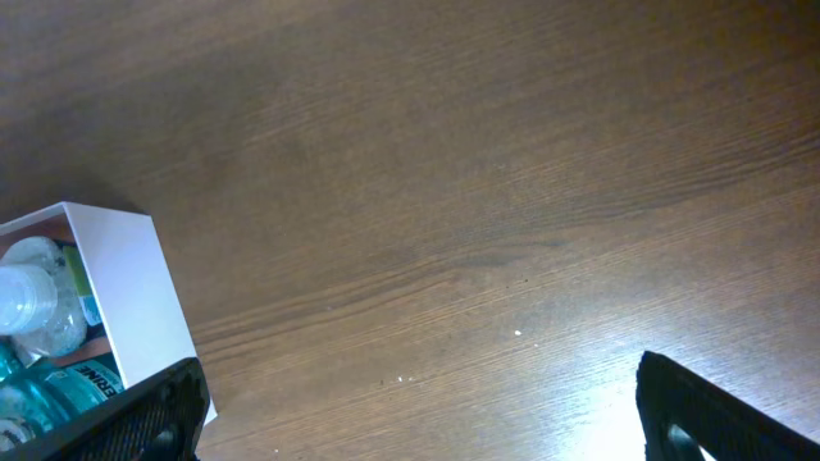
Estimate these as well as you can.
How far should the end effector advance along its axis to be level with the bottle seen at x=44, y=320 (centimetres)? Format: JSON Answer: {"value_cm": 13.7}
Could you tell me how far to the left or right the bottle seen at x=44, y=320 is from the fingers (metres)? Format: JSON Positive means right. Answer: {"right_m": -0.227}
